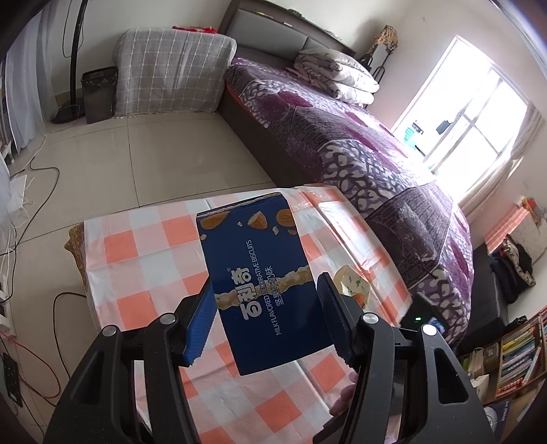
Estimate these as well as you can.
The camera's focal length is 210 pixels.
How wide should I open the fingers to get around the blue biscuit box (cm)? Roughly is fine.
5 cm
